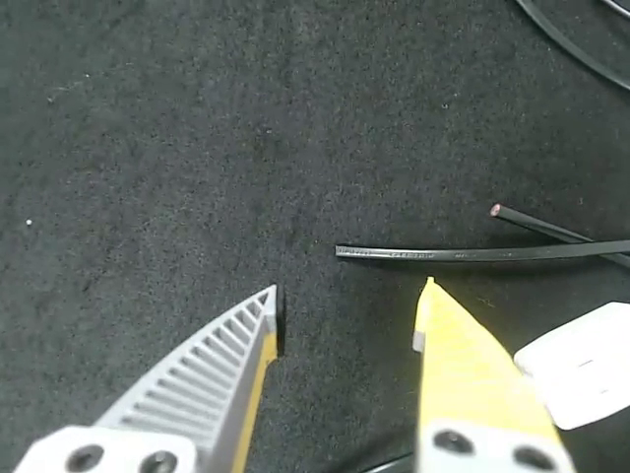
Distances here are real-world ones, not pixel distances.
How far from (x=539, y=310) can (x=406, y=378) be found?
0.060 metres

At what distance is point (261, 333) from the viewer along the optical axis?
0.110m

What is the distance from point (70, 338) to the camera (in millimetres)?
177

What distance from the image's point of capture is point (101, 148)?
7.15 inches

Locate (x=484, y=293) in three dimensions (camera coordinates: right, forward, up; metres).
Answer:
(0.072, 0.179, -0.025)

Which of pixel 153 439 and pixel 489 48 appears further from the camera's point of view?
pixel 489 48

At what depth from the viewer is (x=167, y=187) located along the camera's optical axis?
0.180 metres

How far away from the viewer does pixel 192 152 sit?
0.181 meters

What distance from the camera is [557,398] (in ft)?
0.557

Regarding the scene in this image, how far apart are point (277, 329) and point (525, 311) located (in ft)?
0.368

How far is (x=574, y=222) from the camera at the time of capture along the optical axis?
18.1 cm

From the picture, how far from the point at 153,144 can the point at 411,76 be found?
109 millimetres

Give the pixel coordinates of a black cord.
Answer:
[472, 254]

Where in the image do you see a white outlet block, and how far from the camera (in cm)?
[581, 365], 17.0 cm

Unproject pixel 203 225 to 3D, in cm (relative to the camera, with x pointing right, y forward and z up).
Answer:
(-4.0, 17.9, 0.2)

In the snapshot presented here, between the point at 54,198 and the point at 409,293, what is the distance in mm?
147

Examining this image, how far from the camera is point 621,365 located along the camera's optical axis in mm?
167

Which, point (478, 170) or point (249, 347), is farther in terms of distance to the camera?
point (478, 170)

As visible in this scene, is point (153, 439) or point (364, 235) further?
point (364, 235)
